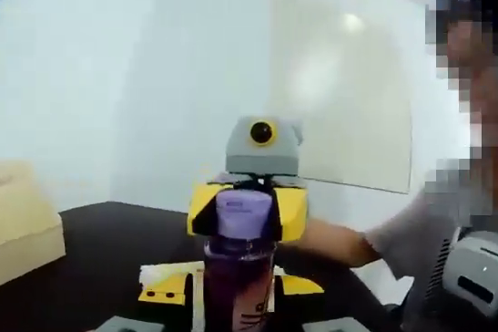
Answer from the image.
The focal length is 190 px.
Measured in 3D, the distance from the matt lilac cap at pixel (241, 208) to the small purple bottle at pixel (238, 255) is 2 centimeters.
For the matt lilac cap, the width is 2 centimeters.
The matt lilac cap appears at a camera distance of 8 centimeters.
